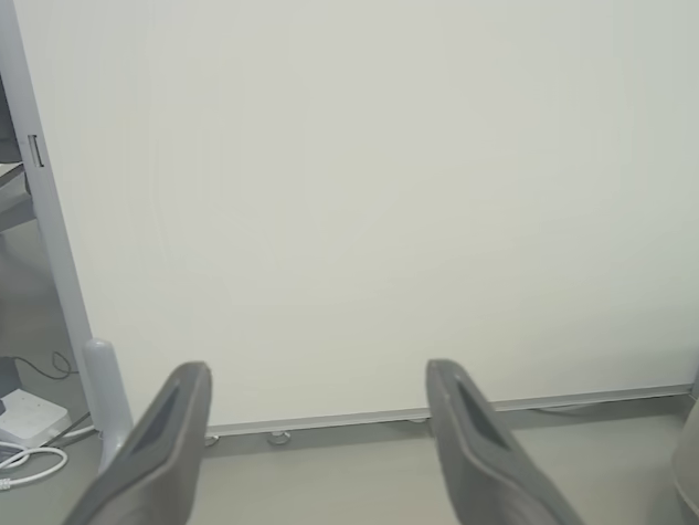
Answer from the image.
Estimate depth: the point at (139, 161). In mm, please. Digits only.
636
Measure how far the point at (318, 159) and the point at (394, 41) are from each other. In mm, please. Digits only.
153
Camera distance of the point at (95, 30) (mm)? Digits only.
580
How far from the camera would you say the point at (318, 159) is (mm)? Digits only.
669
